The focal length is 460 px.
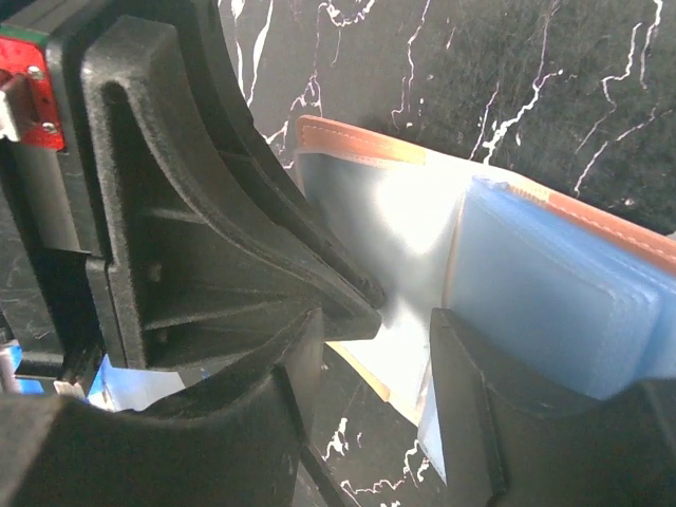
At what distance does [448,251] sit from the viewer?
14.0 cm

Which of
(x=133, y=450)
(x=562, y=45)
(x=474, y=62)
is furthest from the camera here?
(x=474, y=62)

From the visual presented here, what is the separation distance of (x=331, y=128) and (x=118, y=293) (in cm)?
8.5

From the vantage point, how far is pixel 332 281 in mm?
145

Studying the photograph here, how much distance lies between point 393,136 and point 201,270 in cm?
7.7

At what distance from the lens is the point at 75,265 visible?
0.118 meters

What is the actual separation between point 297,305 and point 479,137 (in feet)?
0.250

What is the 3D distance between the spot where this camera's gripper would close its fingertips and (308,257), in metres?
0.030

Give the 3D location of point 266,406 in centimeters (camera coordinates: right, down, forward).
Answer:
(-1.2, 2.6, 7.9)

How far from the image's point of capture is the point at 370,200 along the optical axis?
15.7 cm

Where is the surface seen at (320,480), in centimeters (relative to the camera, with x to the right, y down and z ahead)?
(-0.9, 12.6, 25.5)

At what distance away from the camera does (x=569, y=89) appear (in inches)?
4.18

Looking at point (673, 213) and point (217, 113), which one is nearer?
point (673, 213)

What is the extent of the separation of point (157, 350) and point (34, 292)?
43 millimetres

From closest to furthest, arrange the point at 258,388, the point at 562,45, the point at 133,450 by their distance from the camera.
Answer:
the point at 133,450 → the point at 258,388 → the point at 562,45

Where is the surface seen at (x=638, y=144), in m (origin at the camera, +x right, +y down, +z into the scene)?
(0.067, -0.025, 0.096)

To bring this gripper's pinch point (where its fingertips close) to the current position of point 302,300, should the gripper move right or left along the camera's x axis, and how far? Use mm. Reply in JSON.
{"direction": "left", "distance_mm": 24}

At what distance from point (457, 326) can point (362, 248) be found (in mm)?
60

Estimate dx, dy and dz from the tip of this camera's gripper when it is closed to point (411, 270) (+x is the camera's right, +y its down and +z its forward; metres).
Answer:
(0.012, -0.015, 0.006)

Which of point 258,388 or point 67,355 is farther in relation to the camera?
point 67,355

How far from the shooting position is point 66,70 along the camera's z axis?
0.081 meters

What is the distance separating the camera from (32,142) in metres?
0.090

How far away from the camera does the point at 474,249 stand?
12.8 cm

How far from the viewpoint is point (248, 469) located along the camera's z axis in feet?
0.221

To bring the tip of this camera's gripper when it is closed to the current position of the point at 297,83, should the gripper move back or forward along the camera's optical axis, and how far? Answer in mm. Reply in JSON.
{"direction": "forward", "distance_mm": 48}

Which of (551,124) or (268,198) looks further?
(268,198)
